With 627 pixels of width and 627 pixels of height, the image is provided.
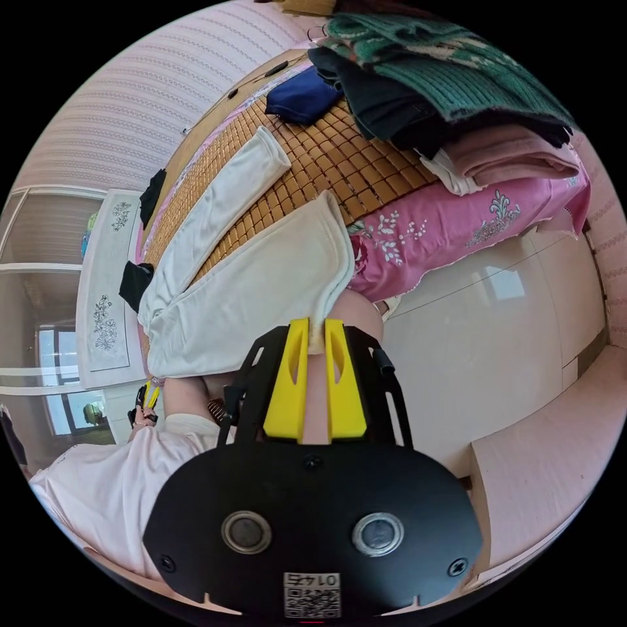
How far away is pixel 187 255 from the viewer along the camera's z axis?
40.6 cm

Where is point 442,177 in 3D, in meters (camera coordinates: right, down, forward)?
(0.142, -0.158, 0.136)

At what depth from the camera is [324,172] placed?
0.22 meters

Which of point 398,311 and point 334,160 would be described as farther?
point 398,311

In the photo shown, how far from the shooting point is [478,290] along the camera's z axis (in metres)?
0.43

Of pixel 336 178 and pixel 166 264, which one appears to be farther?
pixel 166 264

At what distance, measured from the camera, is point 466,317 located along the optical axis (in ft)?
1.49

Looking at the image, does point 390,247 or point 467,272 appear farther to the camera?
point 467,272

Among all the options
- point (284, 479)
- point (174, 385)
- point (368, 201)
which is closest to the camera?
point (284, 479)

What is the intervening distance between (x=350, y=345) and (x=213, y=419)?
0.47 metres

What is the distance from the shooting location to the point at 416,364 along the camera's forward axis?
1.731 feet

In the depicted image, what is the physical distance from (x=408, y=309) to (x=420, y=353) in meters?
0.14

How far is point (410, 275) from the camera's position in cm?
24.6

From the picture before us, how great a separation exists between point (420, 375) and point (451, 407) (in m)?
0.16

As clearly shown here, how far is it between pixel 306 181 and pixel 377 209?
0.13 m

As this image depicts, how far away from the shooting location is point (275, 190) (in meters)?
0.26

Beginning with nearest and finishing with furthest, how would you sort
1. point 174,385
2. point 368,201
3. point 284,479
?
point 284,479 → point 368,201 → point 174,385

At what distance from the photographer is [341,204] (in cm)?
20.9

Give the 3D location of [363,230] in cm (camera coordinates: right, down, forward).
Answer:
(5.9, -10.7, 20.2)

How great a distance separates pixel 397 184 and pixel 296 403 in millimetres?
245

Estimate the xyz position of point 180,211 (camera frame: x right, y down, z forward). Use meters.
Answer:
(-0.506, -0.405, 0.500)

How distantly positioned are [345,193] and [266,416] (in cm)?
25.4

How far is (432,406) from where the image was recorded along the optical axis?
493mm
